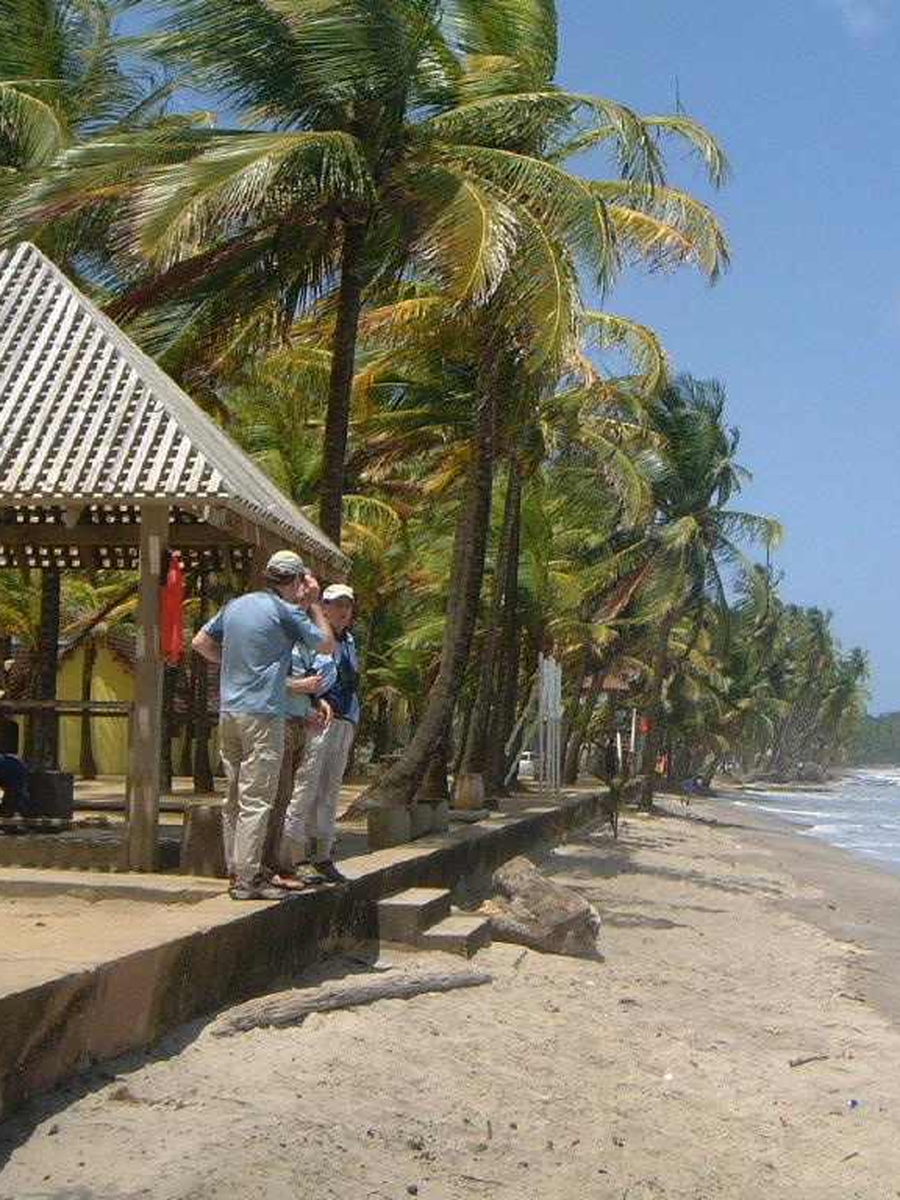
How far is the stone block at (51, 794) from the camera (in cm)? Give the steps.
Edges: (50, 770), (50, 819)
Actual size ≈ 31.2 cm
Apparent size = 819 − 770 = 49 px
Focal length ≈ 1590 px
Distance = focal length × actual size / apparent size = 1590 × 31.2 / 49 = 1012.4 cm
